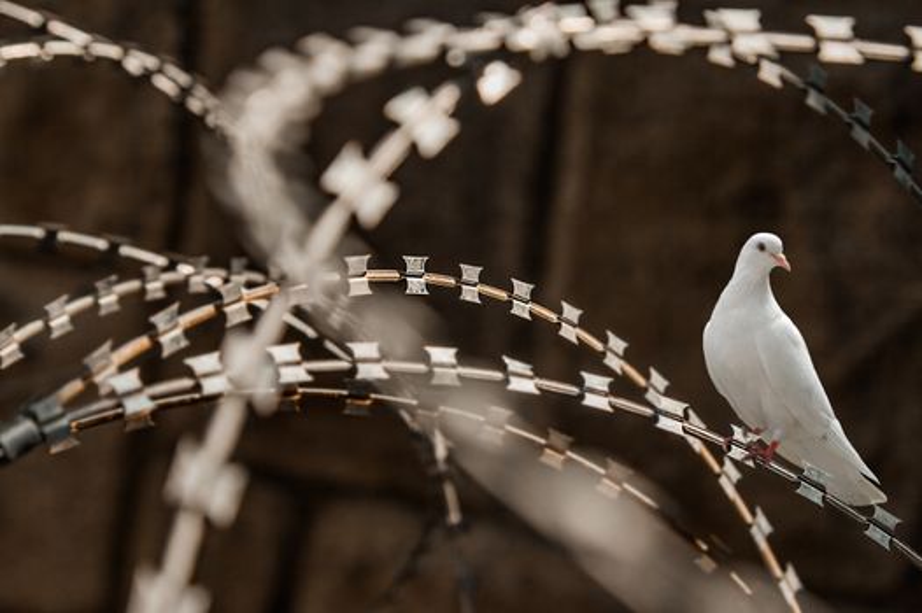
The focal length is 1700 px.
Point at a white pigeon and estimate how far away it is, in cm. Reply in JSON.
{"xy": [779, 377], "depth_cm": 162.2}
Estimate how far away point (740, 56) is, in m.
1.670
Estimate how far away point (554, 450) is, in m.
1.580
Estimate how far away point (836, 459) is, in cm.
163.3
